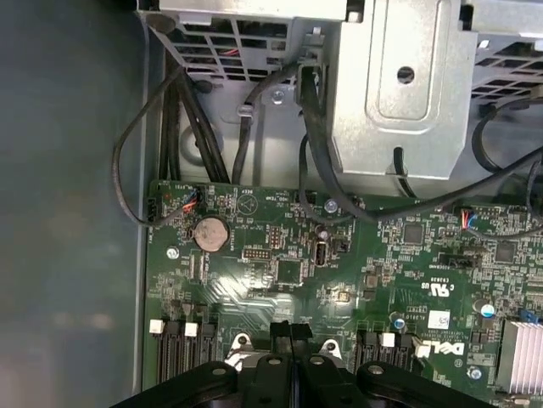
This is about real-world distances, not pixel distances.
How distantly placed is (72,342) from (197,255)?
84 mm

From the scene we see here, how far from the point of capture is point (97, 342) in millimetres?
161

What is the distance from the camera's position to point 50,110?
115 millimetres

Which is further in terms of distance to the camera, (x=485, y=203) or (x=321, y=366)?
(x=485, y=203)

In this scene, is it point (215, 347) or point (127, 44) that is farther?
point (215, 347)

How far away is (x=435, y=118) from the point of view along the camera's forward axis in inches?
4.71

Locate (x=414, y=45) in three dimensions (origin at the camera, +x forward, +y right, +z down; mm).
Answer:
(117, 51, -57)

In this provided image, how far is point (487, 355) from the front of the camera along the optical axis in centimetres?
21.4

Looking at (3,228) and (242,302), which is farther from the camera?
(242,302)

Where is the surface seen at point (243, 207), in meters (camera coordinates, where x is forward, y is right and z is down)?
(0.207, -0.017, 0.000)

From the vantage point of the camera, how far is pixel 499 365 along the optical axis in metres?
0.215

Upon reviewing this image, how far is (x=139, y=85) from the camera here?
0.608ft

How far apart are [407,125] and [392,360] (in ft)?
0.511

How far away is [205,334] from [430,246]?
147 millimetres

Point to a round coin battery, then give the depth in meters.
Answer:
(210, 231), 0.202 meters

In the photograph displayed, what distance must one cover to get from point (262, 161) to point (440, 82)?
0.397 feet

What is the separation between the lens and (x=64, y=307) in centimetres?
13.2

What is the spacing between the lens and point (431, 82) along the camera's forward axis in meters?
0.118

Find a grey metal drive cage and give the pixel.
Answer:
[398,93]
